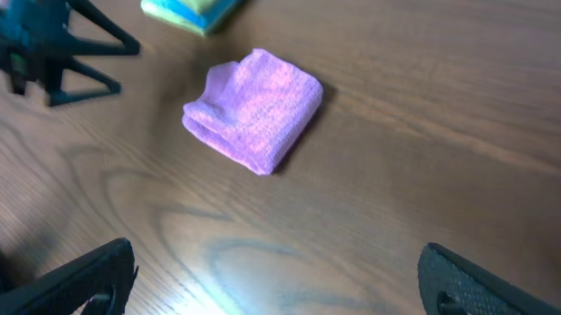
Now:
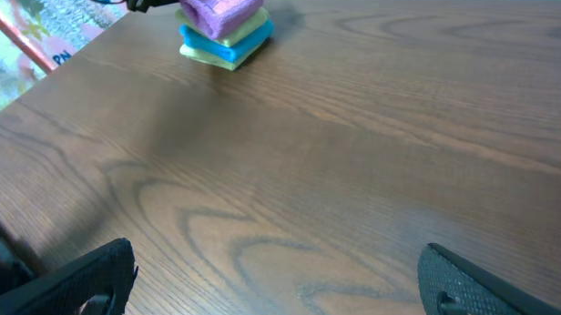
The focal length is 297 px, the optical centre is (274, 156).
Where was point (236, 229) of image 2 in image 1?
[212, 230]
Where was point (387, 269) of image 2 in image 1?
[369, 278]
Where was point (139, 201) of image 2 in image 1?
[108, 195]
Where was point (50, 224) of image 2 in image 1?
[13, 218]
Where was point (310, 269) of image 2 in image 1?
[289, 275]
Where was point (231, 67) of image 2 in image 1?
[203, 32]
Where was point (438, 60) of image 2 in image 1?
[438, 28]
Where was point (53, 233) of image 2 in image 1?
[18, 229]
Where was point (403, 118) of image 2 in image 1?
[395, 102]
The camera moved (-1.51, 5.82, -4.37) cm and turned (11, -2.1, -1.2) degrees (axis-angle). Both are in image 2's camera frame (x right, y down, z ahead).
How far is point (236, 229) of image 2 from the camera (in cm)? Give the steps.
In image 1: (212, 230)
Lens distortion: small
Without the rotation = (212, 230) rotated by (-11, 2.1, 1.2) degrees = (217, 292)
Shift in y = 292 - 229 = 63 px
Pixels from centre = 292 - 156 = 136 px
Depth = (focal length * move down - pixels from centre * move ahead) / shift = (297 * 5.82 - 136 * (-4.37)) / 63 = (1728.54 - (-594.32)) / 63 = 2322.86 / 63 = 36.9 cm
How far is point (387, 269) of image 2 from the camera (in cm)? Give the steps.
In image 1: (369, 278)
Lens distortion: small
Without the rotation = (369, 278) rotated by (-11, 2.1, 1.2) degrees = (389, 356)
Shift in y = 356 - 269 = 87 px
Pixels from centre = 356 - 156 = 200 px
Depth = (focal length * move down - pixels from centre * move ahead) / shift = (297 * 5.82 - 200 * (-4.37)) / 87 = (1728.54 - (-874)) / 87 = 2602.54 / 87 = 29.9 cm
